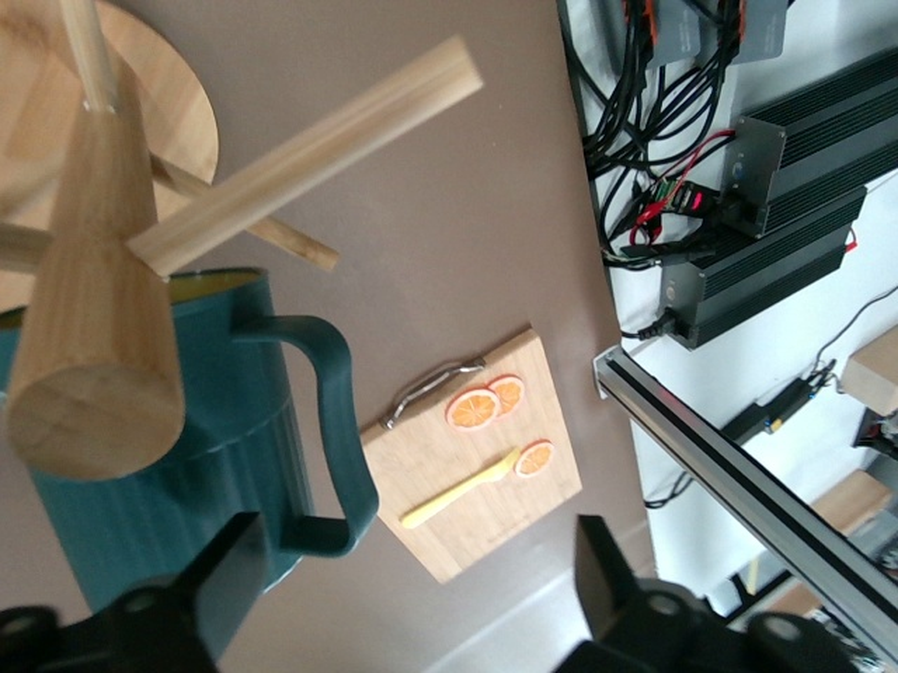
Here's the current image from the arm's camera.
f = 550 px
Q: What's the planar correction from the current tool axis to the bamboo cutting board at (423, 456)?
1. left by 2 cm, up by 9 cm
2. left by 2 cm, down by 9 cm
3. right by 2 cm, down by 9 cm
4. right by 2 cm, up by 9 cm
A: 2.
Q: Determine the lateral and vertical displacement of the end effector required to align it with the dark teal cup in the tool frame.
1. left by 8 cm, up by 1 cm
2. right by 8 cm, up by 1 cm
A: 1.
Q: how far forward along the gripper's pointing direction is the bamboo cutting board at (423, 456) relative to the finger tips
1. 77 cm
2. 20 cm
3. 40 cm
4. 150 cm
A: 3.
